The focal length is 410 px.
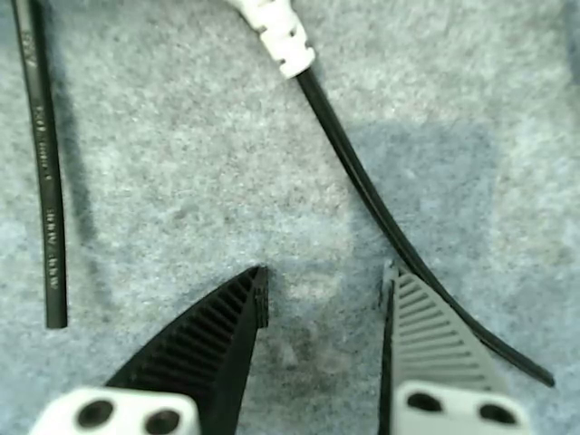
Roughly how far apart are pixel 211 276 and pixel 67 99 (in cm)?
6.0

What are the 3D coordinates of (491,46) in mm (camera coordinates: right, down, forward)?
(47, -40, 96)

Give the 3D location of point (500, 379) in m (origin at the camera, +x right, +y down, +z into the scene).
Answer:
(0.040, 0.031, 0.078)

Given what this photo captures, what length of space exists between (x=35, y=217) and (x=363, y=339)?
0.104 meters

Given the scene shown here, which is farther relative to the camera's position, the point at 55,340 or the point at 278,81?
the point at 55,340

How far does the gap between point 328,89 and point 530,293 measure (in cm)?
8.6

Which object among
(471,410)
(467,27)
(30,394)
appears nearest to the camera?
(471,410)

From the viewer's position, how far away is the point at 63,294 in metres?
0.111

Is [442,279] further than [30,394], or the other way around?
[30,394]

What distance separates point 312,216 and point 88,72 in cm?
6.7

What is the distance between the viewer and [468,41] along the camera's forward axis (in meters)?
0.096

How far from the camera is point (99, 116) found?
10.4 centimetres

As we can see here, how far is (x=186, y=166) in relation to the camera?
0.109m

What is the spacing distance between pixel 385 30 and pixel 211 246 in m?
0.072

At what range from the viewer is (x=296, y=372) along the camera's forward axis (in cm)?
13.8

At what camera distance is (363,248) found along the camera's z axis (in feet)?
0.387

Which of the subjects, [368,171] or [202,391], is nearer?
[202,391]

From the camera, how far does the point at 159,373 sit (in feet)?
0.275

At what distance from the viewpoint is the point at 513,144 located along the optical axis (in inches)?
4.15

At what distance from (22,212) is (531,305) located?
0.497 feet

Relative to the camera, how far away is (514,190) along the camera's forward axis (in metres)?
0.110

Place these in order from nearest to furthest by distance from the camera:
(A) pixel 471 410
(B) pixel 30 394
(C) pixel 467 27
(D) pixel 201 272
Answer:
(A) pixel 471 410, (C) pixel 467 27, (D) pixel 201 272, (B) pixel 30 394

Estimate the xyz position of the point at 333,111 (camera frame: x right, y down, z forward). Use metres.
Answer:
(0.011, -0.027, 0.102)
